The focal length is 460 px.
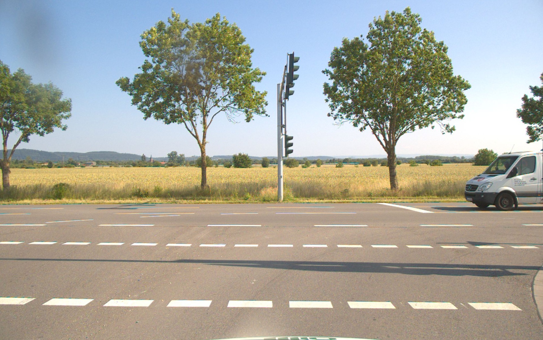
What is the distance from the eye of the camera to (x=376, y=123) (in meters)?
34.0

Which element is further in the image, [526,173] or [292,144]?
[292,144]

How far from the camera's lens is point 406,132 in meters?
35.0

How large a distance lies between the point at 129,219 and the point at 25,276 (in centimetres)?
795

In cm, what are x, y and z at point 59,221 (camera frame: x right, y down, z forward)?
(-662, 156, 1396)

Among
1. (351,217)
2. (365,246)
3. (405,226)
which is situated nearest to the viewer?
(365,246)

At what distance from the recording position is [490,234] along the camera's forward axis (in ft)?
35.7

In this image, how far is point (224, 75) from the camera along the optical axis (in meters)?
36.6

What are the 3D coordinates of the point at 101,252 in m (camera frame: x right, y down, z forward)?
(-3.19, 1.48, 8.37)

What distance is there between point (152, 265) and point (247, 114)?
27905mm

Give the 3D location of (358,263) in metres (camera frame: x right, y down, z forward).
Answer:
(1.34, 1.50, 7.45)

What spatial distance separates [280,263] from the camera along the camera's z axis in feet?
24.7

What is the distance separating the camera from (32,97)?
33121mm

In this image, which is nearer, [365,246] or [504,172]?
[365,246]

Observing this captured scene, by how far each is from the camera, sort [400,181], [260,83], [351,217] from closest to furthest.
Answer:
[351,217]
[260,83]
[400,181]

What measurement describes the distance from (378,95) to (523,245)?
841 inches

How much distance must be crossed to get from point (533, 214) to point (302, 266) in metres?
12.2

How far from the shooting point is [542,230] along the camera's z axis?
11.6 metres

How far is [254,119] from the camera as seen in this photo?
34.8 metres

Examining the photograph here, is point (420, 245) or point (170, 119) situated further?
point (170, 119)

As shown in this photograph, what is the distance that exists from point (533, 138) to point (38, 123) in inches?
1519

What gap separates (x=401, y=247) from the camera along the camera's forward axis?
893cm

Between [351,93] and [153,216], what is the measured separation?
65.3ft
